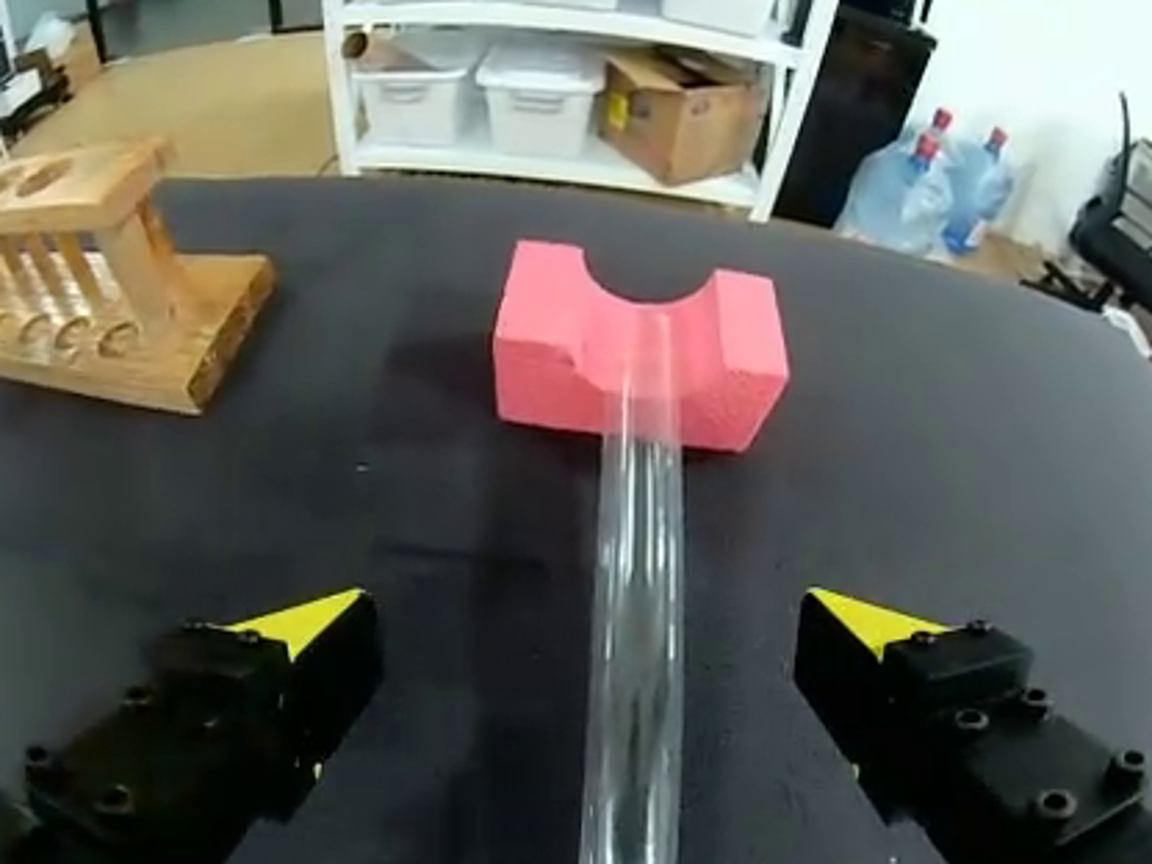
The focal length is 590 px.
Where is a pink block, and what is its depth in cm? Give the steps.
Location: (563, 336)
Endpoints: (495, 326), (788, 373)
Size in pixels = √((788 − 495)² + (373 − 326)²) = 297 px
Physical size ≈ 8.1 cm
Distance = focal length × physical size / size in pixels = 590 × 8.1 / 297 = 16.1 cm
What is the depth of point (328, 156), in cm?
167.1
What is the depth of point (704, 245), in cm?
25.6
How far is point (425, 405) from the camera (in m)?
0.179
